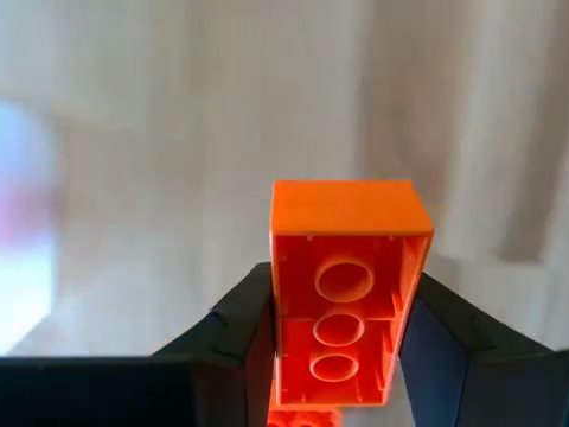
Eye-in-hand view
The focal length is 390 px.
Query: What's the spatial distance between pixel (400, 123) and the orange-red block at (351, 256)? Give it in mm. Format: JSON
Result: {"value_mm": 97}
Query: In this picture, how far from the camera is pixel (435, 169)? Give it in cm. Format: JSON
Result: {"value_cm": 15.8}
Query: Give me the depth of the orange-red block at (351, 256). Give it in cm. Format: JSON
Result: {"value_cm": 7.8}
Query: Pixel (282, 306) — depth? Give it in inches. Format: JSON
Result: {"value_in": 3.3}
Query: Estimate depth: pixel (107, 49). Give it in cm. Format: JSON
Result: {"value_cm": 17.0}
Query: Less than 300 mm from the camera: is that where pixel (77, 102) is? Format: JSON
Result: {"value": true}
